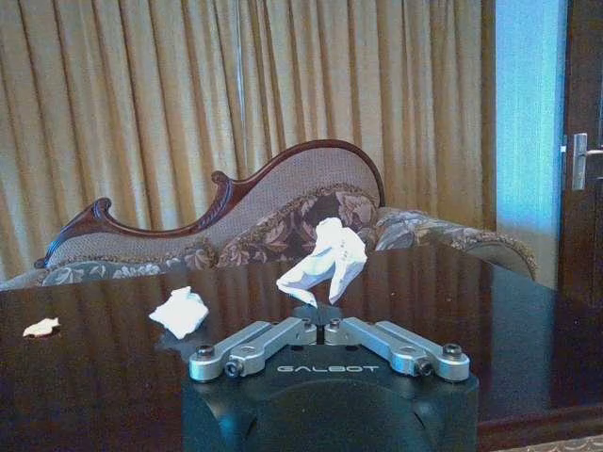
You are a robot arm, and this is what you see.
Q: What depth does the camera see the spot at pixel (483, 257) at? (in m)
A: about 1.039 m
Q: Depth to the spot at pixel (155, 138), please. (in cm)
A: about 220.1 cm
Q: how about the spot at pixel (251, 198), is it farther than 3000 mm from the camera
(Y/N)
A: N
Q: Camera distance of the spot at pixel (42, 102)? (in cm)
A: about 210.5 cm
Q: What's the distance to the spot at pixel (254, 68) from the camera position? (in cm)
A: about 220.8 cm
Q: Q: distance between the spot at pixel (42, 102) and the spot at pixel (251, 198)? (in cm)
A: about 140.7 cm
